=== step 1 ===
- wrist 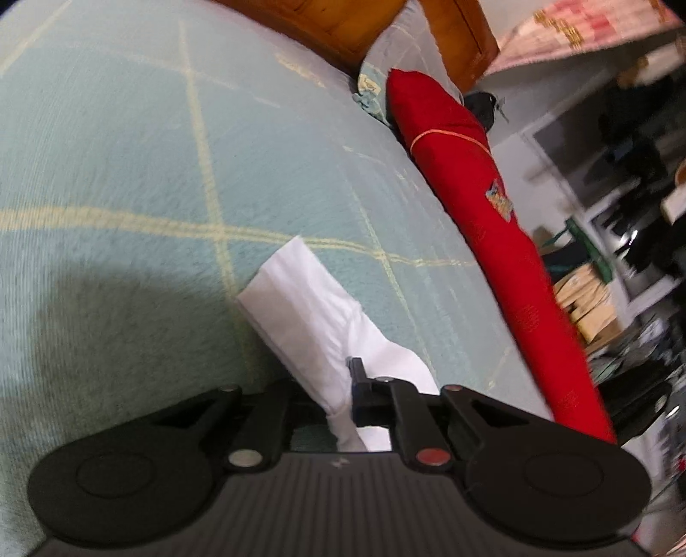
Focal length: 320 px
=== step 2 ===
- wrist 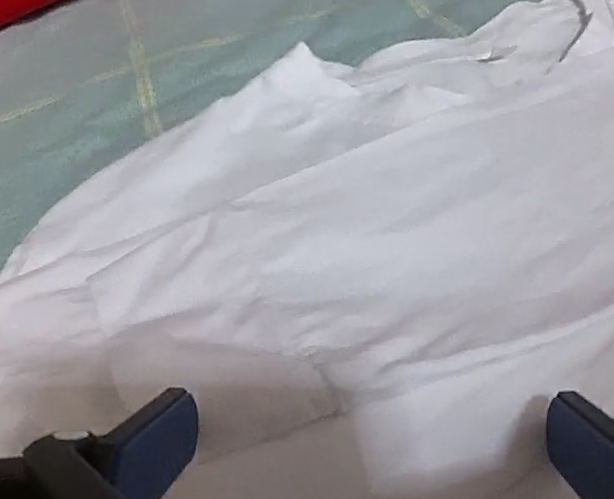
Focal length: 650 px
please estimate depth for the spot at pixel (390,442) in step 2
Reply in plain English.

Along the camera's viewing axis, the spot at pixel (390,442) in step 2 is 6.2 inches out.

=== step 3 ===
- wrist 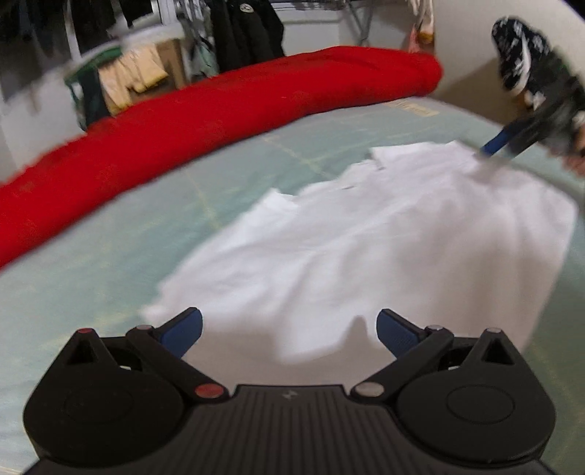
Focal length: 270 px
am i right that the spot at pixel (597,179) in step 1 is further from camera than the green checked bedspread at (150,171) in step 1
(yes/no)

Yes

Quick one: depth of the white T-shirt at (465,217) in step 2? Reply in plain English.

The camera depth at the white T-shirt at (465,217) in step 2 is 8.2 inches.

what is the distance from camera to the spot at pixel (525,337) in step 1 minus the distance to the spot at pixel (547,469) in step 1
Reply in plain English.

The extra depth of the spot at pixel (525,337) in step 1 over the spot at pixel (547,469) in step 1 is 17.4 inches.

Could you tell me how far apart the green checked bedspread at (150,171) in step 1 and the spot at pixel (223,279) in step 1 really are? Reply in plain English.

Between the green checked bedspread at (150,171) in step 1 and the spot at pixel (223,279) in step 1, the distance is 2.7 inches.

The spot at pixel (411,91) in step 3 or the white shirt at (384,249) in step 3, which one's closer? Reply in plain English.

Depth-wise, of the white shirt at (384,249) in step 3 and the spot at pixel (411,91) in step 3, the nearer is the white shirt at (384,249) in step 3.

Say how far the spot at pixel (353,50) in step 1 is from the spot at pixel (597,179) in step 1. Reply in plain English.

The real-world distance between the spot at pixel (353,50) in step 1 and the spot at pixel (597,179) in step 1 is approximately 79.9 inches.

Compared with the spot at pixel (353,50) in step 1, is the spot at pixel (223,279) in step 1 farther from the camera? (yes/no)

No

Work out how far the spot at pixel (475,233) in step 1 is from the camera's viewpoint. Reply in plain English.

The spot at pixel (475,233) in step 1 lies at roughly 21.8 inches from the camera.

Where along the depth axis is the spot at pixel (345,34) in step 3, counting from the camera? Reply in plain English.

The distance between the camera and the spot at pixel (345,34) in step 3 comes out to 75.9 inches.

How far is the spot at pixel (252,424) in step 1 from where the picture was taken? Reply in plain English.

The spot at pixel (252,424) in step 1 has a depth from the camera of 2.9 inches.

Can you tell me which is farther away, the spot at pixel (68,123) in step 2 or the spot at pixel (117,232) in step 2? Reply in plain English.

In terms of distance to the camera, between the spot at pixel (68,123) in step 2 and the spot at pixel (117,232) in step 2 the larger belongs to the spot at pixel (68,123) in step 2.

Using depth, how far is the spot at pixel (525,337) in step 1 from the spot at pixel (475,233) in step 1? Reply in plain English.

The distance of the spot at pixel (525,337) in step 1 from the spot at pixel (475,233) in step 1 is about 8.3 inches.

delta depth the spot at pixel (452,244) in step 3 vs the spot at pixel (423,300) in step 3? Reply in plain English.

The depth of the spot at pixel (452,244) in step 3 minus the depth of the spot at pixel (423,300) in step 3 comes out to 1.3 inches.

